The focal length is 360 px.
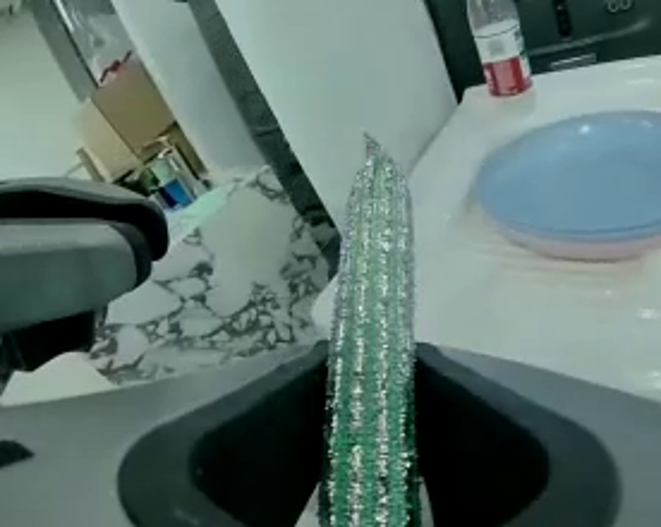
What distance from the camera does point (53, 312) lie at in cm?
10.6

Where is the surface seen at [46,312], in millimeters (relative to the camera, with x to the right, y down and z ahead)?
(-90, 20, 105)

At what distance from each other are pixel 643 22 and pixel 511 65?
0.423 metres

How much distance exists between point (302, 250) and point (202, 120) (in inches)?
30.99

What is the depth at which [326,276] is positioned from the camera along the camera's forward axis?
851mm

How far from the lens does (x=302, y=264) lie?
791mm

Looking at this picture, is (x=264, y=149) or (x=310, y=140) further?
(x=264, y=149)

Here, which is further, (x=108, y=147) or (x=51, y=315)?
(x=108, y=147)

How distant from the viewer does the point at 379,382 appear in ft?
0.315

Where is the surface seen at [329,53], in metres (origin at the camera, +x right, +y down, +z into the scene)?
(-0.006, -0.269, 0.415)

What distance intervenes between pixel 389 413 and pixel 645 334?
22.3 centimetres

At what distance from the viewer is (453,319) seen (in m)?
0.296

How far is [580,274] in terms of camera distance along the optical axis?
25.9cm

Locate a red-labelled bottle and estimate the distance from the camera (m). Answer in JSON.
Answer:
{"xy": [501, 61], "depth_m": 0.387}

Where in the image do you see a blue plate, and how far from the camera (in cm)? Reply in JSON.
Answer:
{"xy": [604, 183], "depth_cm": 31.5}

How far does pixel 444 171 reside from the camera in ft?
1.382

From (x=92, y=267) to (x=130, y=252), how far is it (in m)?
0.013

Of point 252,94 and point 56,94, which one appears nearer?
point 252,94

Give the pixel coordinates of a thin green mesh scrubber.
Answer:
(374, 269)

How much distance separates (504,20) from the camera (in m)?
0.352
